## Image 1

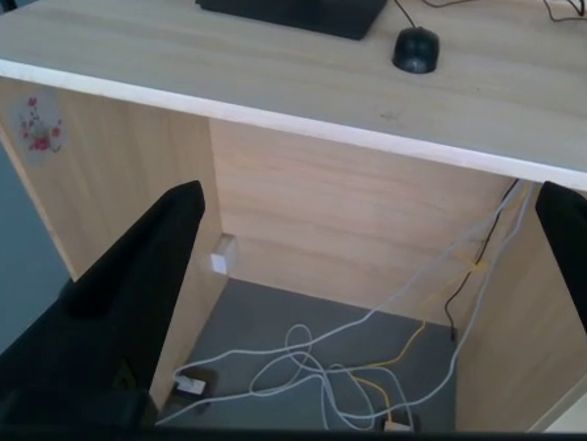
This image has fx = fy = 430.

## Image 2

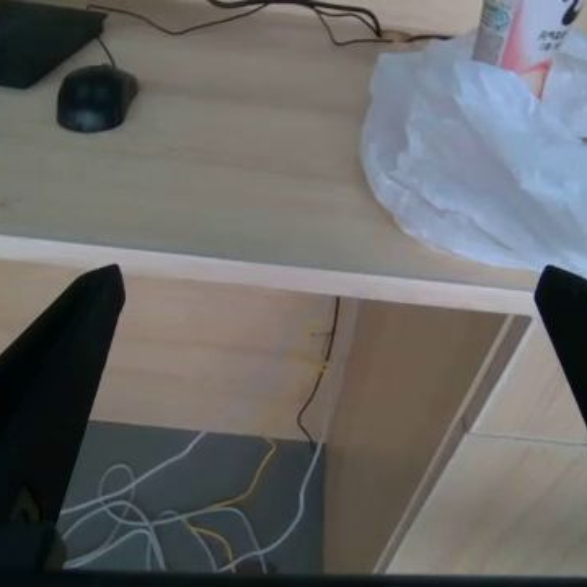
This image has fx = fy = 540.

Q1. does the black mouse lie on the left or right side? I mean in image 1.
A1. Right.

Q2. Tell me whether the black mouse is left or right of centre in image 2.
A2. Left.

